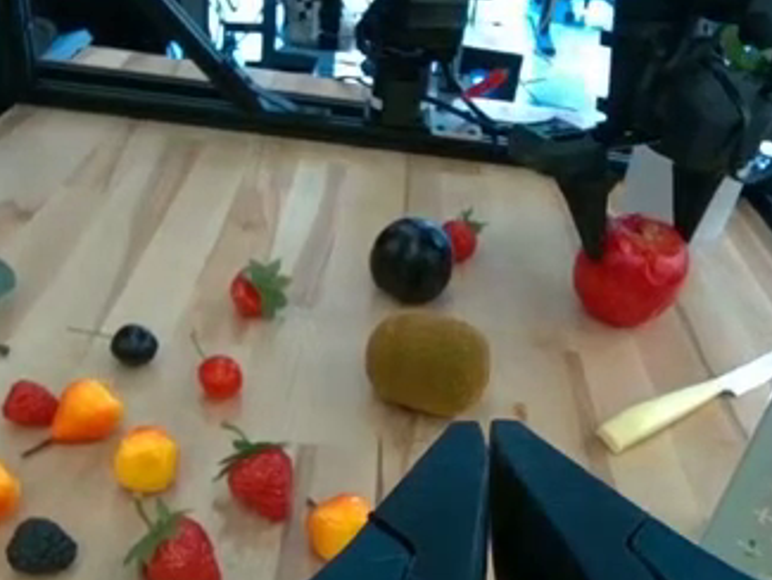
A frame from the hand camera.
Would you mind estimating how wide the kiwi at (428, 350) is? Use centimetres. 7.1cm.
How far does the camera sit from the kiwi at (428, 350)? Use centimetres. 43.2cm.
